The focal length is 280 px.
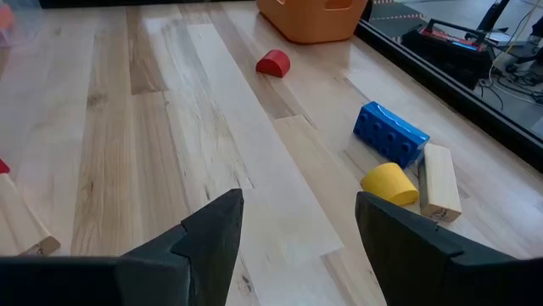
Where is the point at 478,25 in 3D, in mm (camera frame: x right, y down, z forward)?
(2214, -1421, 2992)

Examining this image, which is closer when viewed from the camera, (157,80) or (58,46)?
(157,80)

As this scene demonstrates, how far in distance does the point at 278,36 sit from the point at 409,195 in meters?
0.333

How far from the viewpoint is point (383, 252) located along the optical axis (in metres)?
0.084

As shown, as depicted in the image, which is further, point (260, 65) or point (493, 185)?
point (260, 65)

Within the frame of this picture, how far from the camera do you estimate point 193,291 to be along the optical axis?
6.0cm

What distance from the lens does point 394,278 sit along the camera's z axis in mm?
78

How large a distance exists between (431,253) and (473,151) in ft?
0.907

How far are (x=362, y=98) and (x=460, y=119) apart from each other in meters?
0.114

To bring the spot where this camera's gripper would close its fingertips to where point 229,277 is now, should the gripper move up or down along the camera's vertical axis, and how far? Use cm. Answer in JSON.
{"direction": "down", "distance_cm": 2.1}

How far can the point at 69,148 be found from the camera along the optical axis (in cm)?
24.1

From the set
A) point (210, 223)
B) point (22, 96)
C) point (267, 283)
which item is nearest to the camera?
point (210, 223)

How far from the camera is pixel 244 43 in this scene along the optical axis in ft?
1.357

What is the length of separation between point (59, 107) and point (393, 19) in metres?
3.340

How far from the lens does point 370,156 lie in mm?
264

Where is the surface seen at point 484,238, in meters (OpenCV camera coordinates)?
(0.160, 0.064, 0.210)

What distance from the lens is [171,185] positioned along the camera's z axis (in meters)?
0.221

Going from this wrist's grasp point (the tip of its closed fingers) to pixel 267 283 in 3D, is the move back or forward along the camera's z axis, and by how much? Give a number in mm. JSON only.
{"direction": "forward", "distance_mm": 65}

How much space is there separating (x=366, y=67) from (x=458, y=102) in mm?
126

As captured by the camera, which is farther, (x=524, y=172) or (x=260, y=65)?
(x=260, y=65)

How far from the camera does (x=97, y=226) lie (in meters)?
0.192

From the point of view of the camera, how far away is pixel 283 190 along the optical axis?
227 mm

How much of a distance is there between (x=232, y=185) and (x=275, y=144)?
0.063 metres

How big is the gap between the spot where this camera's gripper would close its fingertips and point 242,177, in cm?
13.0

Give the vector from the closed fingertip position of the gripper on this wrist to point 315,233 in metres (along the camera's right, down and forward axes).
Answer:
(0.018, 0.038, 0.093)

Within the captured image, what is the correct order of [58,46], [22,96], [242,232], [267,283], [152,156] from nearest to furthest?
[267,283], [242,232], [152,156], [22,96], [58,46]

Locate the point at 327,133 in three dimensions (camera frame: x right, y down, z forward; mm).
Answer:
(52, -22, 282)
